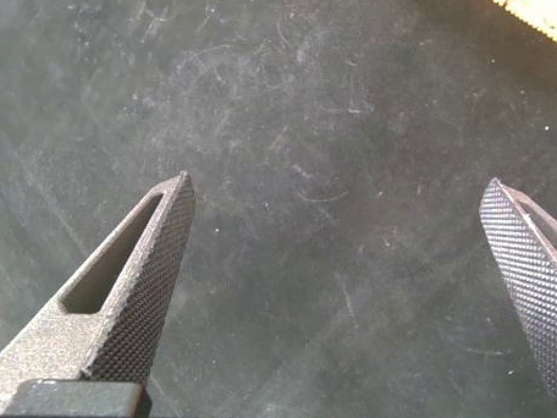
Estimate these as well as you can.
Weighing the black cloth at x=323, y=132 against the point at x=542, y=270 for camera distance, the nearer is the point at x=542, y=270.
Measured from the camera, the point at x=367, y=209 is 237 mm away.
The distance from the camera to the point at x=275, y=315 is 261 mm.
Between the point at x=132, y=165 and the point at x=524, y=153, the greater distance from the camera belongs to the point at x=132, y=165.
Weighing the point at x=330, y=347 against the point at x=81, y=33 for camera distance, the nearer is the point at x=330, y=347.
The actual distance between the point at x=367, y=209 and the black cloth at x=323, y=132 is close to 56 mm.
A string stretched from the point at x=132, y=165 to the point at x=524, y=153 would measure 265 mm.
